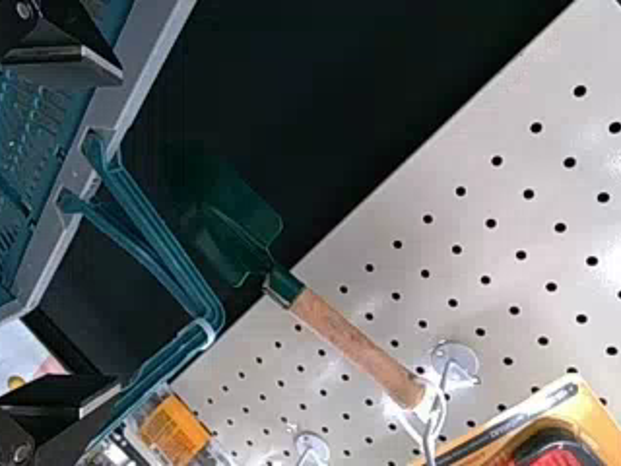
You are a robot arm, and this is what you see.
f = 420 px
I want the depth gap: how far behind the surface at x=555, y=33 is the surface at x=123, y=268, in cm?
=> About 19.1 centimeters
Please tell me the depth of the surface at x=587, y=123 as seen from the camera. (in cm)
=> About 23.9 centimeters
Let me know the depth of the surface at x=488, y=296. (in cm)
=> About 29.0 centimeters
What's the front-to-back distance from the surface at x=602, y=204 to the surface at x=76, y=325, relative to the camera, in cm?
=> About 23.2 centimeters
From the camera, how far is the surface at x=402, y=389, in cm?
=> About 22.8 centimeters
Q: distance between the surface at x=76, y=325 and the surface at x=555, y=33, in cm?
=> About 52.1 centimeters
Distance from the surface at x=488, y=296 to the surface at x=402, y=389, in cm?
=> About 10.5 centimeters
